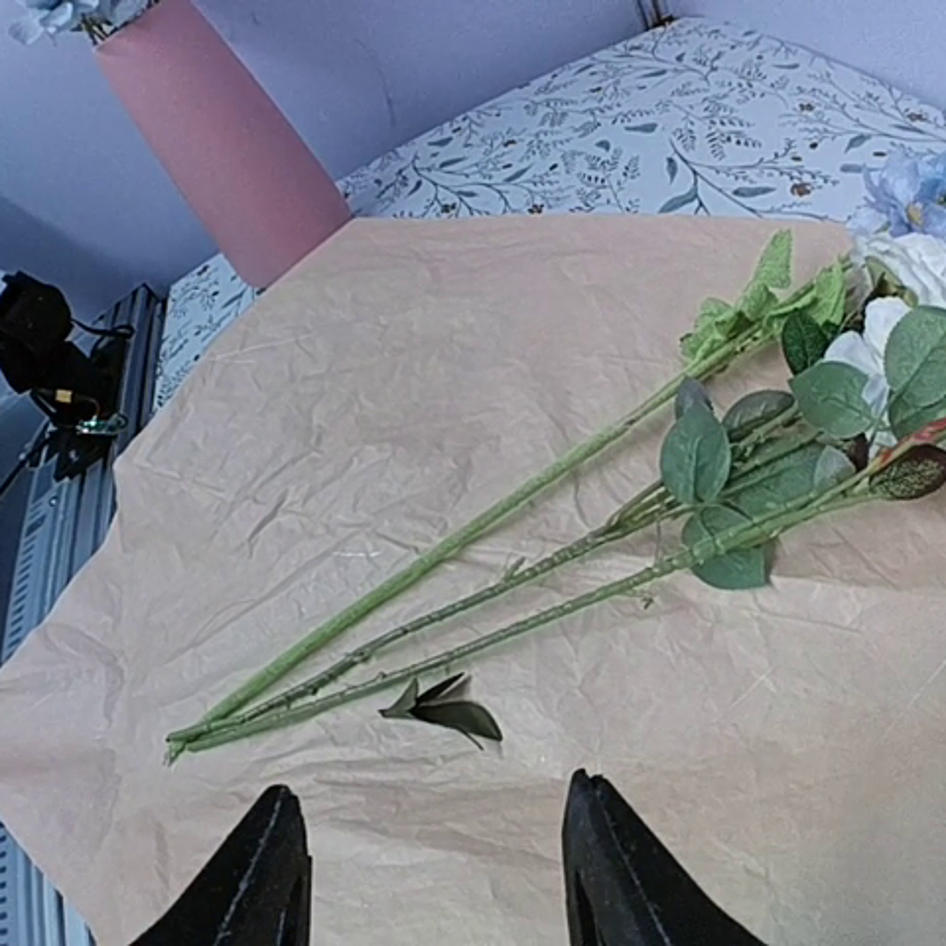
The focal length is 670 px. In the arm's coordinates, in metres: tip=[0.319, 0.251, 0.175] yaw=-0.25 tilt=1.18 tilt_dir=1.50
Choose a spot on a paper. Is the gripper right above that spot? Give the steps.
Paper: pixel (828, 738)
Going straight down, the gripper lands at: (617, 875)
Error right in the picture: about 0.085 m
Error up in the picture: about 0.032 m
Picture right, in the arm's axes = (cos(yaw), sin(yaw)) = (cos(-0.25), sin(-0.25)) = (0.969, -0.247)
Picture up, in the arm's axes = (-sin(yaw), cos(yaw)) = (0.247, 0.969)
Move = error right * picture right + error up * picture up = 0.085 * (0.969, -0.247) + 0.032 * (0.247, 0.969) = (0.090, 0.010) m
Target = tip + move = (0.319, 0.251) + (0.090, 0.010) = (0.409, 0.261) m
Distance to move = sqrt(0.090^2 + 0.010^2) = 0.091 m
Lined up (within 0.02 m)? 0.091 >= 0.02, so no
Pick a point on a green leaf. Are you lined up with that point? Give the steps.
Green leaf: pixel (692, 452)
Going straight down, the gripper lands at: (617, 875)
Error right in the picture: about 0.063 m
Error up in the picture: about 0.157 m
Picture right, in the arm's axes = (cos(yaw), sin(yaw)) = (cos(-0.25), sin(-0.25)) = (0.969, -0.247)
Picture up, in the arm's axes = (-sin(yaw), cos(yaw)) = (0.247, 0.969)
Move = error right * picture right + error up * picture up = 0.063 * (0.969, -0.247) + 0.157 * (0.247, 0.969) = (0.100, 0.137) m
Target = tip + move = (0.319, 0.251) + (0.100, 0.137) = (0.419, 0.388) m
Distance to move = sqrt(0.100^2 + 0.137^2) = 0.170 m
Lined up (within 0.02 m)? 0.170 >= 0.02, so no
